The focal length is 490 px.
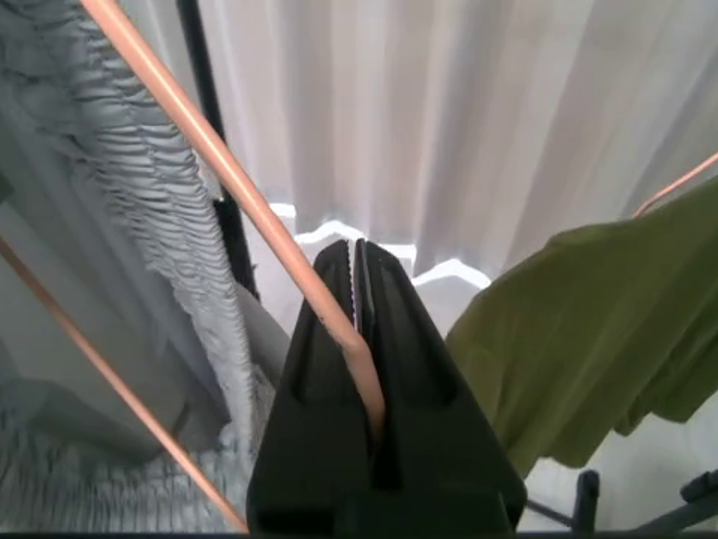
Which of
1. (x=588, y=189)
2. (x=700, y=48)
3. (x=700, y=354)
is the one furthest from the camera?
(x=588, y=189)

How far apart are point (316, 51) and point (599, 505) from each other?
1.24 meters

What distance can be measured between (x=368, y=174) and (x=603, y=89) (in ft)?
1.95

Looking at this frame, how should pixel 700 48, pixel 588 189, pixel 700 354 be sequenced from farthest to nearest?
pixel 588 189, pixel 700 48, pixel 700 354

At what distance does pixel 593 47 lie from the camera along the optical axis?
0.92 metres

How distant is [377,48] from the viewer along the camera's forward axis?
1076 mm

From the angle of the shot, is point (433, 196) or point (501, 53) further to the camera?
point (433, 196)

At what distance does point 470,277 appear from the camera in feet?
4.87

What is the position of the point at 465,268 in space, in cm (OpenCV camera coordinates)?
(31.2, -0.4, 147.6)

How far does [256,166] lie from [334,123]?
13.79 inches

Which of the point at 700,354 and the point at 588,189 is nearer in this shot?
the point at 700,354

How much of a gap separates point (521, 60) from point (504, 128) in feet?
0.50

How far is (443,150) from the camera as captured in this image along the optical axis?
3.918ft

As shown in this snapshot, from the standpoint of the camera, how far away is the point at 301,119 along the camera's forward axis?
1281mm

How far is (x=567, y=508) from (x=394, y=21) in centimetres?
114.0

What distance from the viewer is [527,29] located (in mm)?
940

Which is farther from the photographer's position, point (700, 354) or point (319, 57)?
point (319, 57)

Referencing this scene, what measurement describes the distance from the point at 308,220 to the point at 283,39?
0.57 meters

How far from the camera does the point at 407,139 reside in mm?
1227

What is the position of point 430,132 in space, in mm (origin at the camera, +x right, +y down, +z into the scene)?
(166, -331, 1183)

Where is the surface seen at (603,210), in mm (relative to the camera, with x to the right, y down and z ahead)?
(543, -133, 1135)

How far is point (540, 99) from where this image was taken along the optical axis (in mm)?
1021

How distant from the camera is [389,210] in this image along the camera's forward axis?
1422 millimetres
